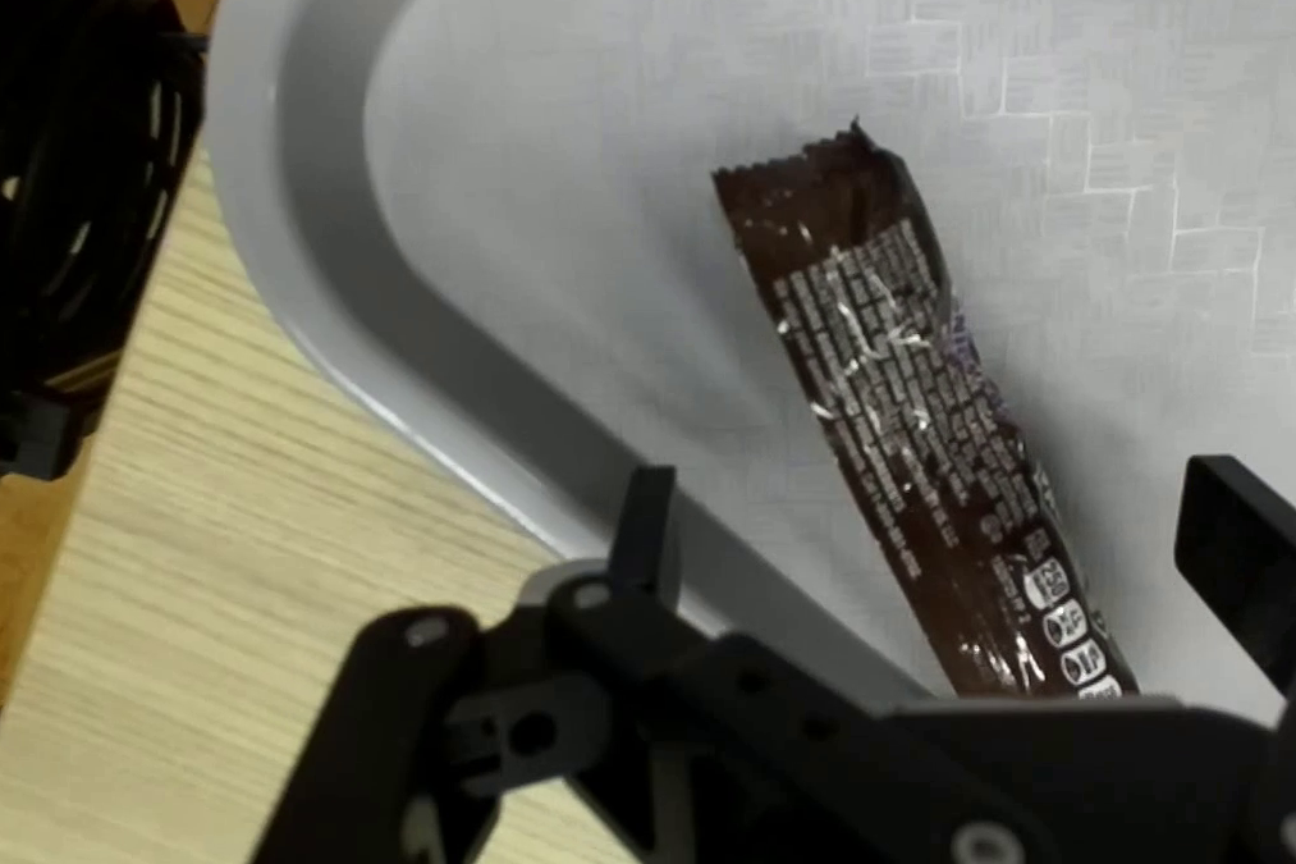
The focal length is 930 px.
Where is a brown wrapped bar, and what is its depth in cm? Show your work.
Pixel: (900, 429)
Opposite edges: (839, 471), (1001, 397)
Span in the image = sqrt((1001 - 839)^2 + (471 - 397)^2) = 178 px
Real span: about 3.1 cm
Distance = focal length * real span / span in the image = 930 * 3.1 / 178 = 16.2 cm
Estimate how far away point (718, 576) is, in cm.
18.0
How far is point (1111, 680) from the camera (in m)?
0.170
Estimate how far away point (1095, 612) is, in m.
0.172
